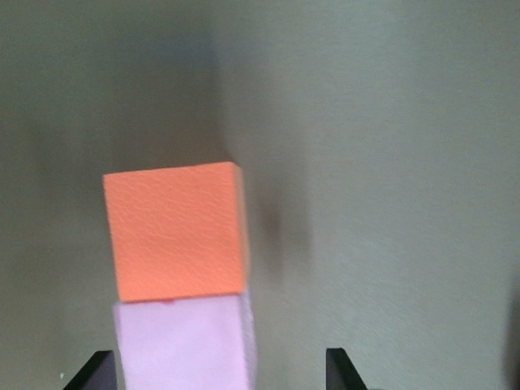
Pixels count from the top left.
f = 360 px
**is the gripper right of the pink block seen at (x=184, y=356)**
Yes

